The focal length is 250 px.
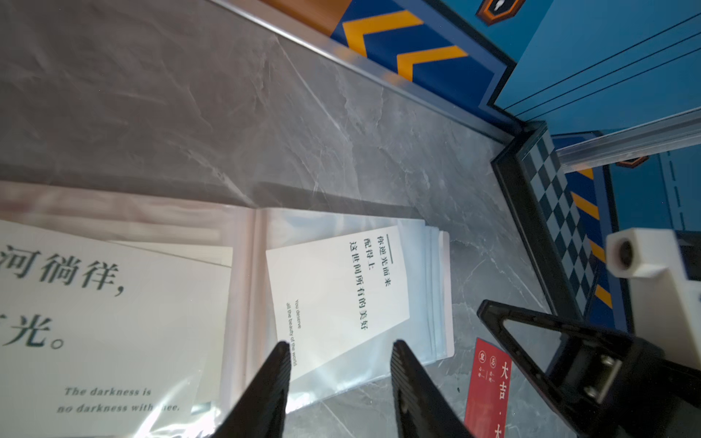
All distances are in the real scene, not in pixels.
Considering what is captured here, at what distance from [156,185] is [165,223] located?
3.3cm

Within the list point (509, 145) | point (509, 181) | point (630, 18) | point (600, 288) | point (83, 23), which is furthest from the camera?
point (600, 288)

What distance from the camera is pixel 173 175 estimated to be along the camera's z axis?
18.2 centimetres

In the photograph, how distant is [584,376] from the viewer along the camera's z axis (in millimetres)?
160

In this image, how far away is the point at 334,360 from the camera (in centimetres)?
20.5

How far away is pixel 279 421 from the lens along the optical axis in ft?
0.216

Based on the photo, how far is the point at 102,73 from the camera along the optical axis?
0.168 meters

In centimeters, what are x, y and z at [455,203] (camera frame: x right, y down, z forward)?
(16.0, -1.6, 34.9)

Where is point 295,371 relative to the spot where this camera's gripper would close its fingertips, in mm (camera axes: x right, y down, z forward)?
(-36, 60, 90)

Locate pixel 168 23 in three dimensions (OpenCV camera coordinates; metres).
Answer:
(-0.137, -0.142, 0.193)

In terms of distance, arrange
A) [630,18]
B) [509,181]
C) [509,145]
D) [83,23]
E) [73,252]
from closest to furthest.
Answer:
1. [73,252]
2. [83,23]
3. [630,18]
4. [509,181]
5. [509,145]

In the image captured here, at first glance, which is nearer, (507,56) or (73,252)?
(73,252)

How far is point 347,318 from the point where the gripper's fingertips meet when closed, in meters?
0.128

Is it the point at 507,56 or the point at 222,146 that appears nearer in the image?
the point at 222,146

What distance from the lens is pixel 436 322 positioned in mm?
288

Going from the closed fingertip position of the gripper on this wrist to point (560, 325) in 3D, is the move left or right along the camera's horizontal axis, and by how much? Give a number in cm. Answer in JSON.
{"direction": "right", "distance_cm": 15.2}

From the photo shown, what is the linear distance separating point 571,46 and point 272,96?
36.9cm

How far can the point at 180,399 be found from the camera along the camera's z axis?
0.496ft

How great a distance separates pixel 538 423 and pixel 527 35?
525 millimetres

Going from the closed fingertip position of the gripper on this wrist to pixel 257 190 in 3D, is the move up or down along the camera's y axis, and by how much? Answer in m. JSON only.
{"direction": "up", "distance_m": 0.070}

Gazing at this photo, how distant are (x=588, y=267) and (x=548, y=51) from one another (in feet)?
1.300

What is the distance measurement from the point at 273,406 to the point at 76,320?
14.4 cm

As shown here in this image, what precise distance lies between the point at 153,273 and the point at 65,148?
0.093m

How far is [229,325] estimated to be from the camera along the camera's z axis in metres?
0.170

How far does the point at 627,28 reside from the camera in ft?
0.914

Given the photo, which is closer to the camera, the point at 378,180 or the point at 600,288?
the point at 378,180

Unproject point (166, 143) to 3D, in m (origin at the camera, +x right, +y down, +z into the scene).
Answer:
(-0.131, -0.050, 0.182)
